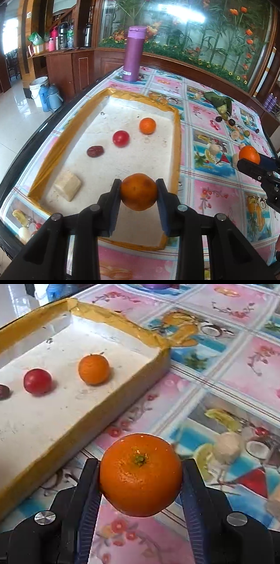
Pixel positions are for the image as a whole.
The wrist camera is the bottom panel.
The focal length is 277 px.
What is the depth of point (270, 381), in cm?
30.7
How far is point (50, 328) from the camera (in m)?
0.38
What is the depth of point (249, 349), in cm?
35.5
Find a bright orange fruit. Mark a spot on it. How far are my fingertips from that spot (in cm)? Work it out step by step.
Where the fingertips would meet: pixel (139, 470), depth ≈ 12.9 cm
Bright orange fruit: pixel (141, 474), depth ≈ 10.1 cm
Forward = object depth − fingertip depth = 10.1 − 12.9 = -2.8 cm
Right of the fingertips ≈ 0.1 cm
Down from the fingertips ≈ -0.6 cm
Distance = √(forward² + right² + down²) = √((-2.8)² + 0.1² + (-0.6)²) = 2.9 cm
